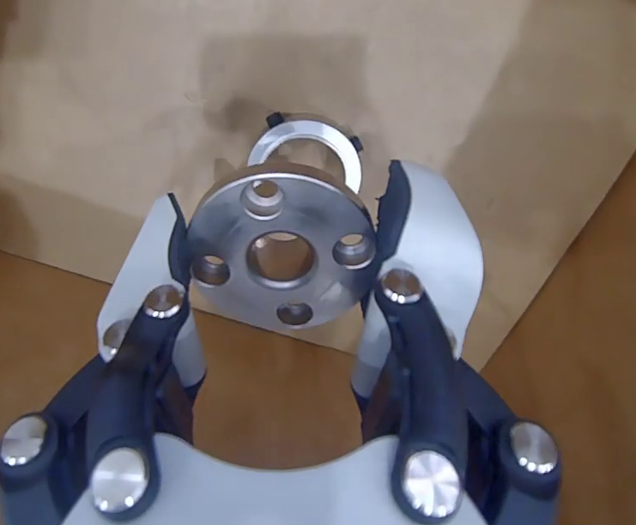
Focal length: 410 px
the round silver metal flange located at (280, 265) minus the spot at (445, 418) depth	0.046 metres
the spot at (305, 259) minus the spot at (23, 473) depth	0.052 metres
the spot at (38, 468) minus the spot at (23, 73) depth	-0.090 metres
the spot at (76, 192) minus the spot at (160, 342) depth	0.104 metres
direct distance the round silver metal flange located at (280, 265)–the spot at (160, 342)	0.044 metres
